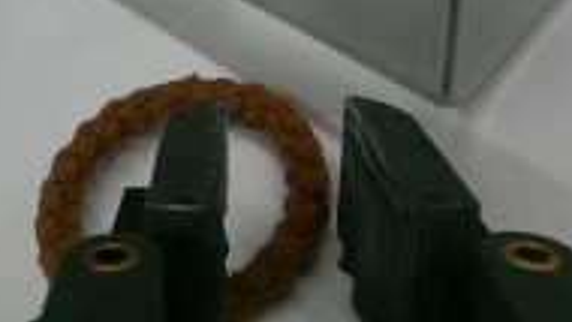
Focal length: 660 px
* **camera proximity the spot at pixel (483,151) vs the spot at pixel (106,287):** the spot at pixel (106,287)
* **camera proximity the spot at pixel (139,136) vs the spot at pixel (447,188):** the spot at pixel (447,188)
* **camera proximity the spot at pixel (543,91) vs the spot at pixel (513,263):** the spot at pixel (513,263)
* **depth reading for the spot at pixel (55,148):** 13.4 centimeters
